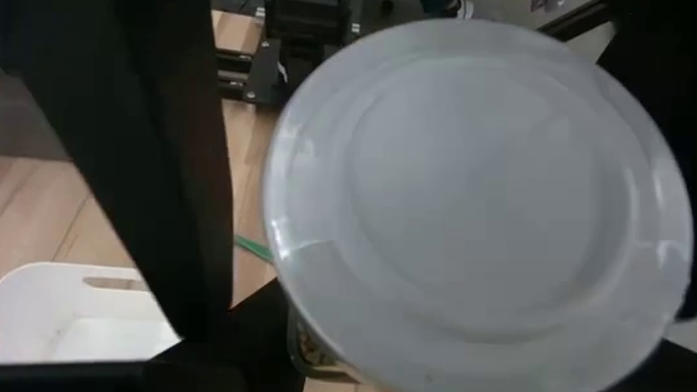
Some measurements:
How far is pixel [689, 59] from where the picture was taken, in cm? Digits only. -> 5.1
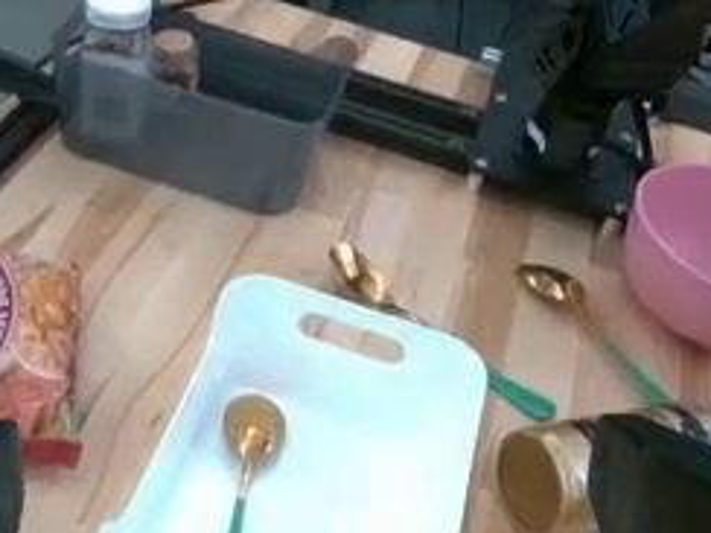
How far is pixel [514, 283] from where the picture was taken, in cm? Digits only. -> 67.1
